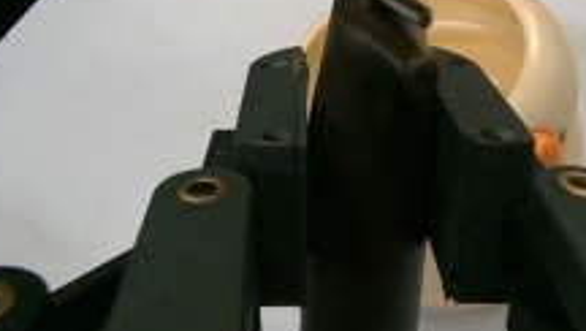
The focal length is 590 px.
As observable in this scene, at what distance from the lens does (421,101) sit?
0.09m

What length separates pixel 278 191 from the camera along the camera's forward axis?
81mm

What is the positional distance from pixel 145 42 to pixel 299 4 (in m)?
0.12

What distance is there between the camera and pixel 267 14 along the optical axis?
0.39 metres

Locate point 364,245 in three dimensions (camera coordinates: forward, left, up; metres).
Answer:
(0.092, -0.011, -0.012)

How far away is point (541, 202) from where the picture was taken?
72mm

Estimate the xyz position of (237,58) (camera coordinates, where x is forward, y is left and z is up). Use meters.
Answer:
(0.382, 0.036, 0.070)

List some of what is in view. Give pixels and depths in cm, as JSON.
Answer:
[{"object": "pot", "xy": [503, 44], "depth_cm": 20.9}, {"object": "comb", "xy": [381, 58], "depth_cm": 8.3}]

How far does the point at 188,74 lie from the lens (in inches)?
15.42

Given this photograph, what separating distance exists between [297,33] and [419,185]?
0.972ft

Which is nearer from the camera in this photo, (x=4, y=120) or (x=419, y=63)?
(x=419, y=63)

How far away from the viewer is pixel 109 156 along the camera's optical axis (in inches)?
14.95

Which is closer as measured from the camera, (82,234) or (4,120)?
(82,234)

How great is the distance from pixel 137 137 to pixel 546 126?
273 mm

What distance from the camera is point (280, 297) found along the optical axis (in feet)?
0.28

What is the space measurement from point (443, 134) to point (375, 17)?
0.79 inches

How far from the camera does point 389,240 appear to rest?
3.62 inches

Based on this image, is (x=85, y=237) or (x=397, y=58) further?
(x=85, y=237)
